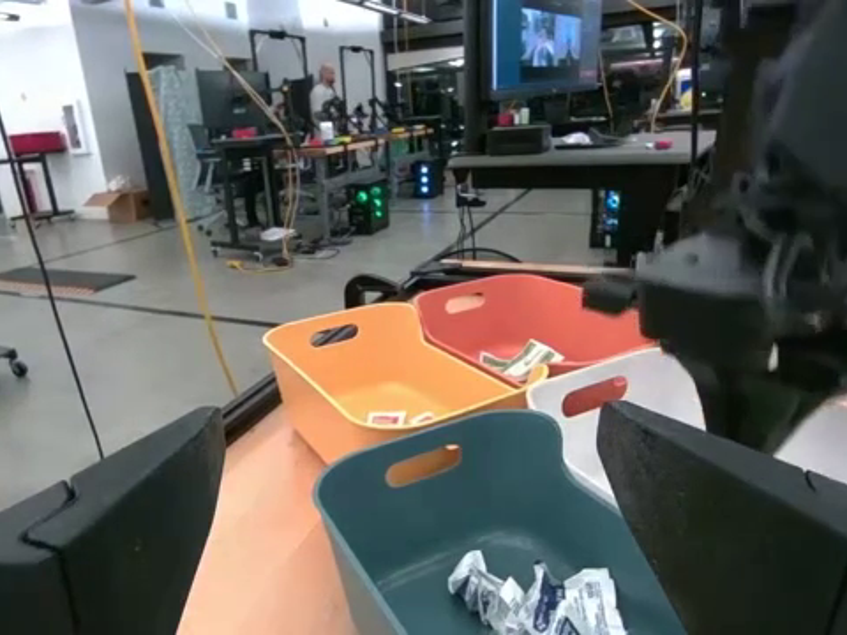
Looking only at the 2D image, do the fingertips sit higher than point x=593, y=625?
yes
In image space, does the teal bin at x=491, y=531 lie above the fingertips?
no
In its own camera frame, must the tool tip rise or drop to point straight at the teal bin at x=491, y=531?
down
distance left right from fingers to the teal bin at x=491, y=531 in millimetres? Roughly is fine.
right by 71 mm
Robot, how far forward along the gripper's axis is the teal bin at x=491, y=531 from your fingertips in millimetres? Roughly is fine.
182 mm
